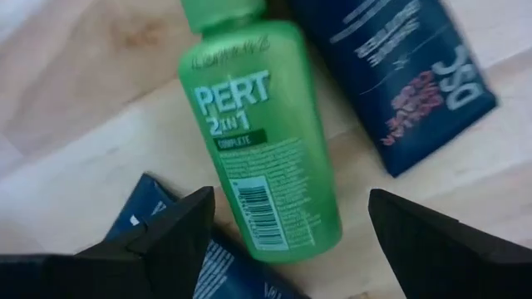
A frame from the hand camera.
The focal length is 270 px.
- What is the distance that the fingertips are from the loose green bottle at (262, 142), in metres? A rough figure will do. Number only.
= 0.04
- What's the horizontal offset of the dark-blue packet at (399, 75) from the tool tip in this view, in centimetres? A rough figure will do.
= right by 3
